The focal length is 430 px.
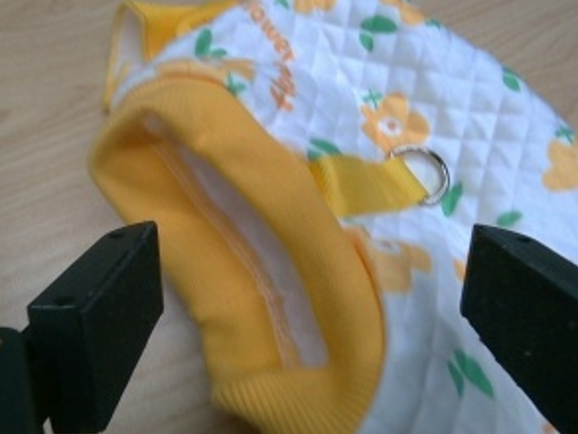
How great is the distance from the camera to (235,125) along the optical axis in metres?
0.126

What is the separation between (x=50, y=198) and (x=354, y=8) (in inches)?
5.48

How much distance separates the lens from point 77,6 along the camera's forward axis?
8.00 inches

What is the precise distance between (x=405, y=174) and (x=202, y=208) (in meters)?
0.073

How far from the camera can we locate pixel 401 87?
0.170 meters

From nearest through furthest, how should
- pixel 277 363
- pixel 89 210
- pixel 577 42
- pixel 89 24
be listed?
1. pixel 277 363
2. pixel 89 210
3. pixel 89 24
4. pixel 577 42

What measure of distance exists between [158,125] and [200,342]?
0.070 m

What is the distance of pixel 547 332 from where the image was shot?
0.074 meters

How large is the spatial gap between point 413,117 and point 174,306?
0.113m

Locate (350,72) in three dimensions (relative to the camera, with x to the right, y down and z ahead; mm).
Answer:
(24, -57, 171)

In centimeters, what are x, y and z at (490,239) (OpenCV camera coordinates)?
(4.1, 0.5, 8.9)

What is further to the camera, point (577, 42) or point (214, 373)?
point (577, 42)

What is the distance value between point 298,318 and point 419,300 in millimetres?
34

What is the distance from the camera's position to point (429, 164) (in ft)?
0.530

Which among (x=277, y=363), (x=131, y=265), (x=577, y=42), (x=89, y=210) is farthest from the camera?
(x=577, y=42)

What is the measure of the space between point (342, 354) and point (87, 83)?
155 mm

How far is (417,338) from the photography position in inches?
4.26

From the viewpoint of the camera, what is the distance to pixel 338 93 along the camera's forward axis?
0.541 ft

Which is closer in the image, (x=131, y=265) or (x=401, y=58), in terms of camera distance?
(x=131, y=265)

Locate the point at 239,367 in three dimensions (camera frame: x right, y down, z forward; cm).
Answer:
(-1.4, 4.1, 11.6)

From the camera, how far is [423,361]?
108 millimetres

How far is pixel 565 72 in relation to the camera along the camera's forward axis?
218 mm
